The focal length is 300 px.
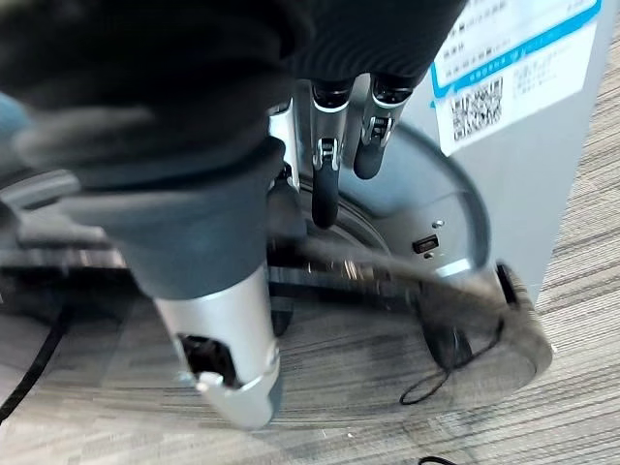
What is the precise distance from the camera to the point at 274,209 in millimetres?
137

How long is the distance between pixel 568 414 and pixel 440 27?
667mm

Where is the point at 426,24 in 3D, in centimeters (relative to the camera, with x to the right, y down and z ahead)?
(2.9, -4.8, 6.7)

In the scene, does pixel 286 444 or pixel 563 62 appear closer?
pixel 563 62

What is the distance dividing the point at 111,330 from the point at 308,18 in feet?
0.67

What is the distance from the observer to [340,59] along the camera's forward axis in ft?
0.23

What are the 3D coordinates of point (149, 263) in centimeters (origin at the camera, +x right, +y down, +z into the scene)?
(-3.1, 0.4, 6.5)

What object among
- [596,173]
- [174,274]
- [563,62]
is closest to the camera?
[174,274]

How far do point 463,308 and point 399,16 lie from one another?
16.2 cm

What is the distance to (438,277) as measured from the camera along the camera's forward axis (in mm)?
205

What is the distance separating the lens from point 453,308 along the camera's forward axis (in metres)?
0.18

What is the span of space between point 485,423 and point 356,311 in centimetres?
53.8

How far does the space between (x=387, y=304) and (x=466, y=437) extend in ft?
1.74

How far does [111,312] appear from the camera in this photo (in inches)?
6.43

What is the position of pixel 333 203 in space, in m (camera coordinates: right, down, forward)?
(0.021, -0.023, 0.164)

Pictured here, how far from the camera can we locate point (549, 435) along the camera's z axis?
0.49 metres

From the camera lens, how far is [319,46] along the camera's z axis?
6.3 cm

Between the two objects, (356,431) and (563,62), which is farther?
(356,431)

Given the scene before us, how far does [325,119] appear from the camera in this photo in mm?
128

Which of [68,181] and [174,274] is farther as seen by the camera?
[68,181]

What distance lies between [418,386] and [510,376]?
0.256 feet

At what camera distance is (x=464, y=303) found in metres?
0.18

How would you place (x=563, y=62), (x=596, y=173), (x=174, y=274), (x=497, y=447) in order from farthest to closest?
(x=596, y=173) > (x=497, y=447) > (x=563, y=62) > (x=174, y=274)
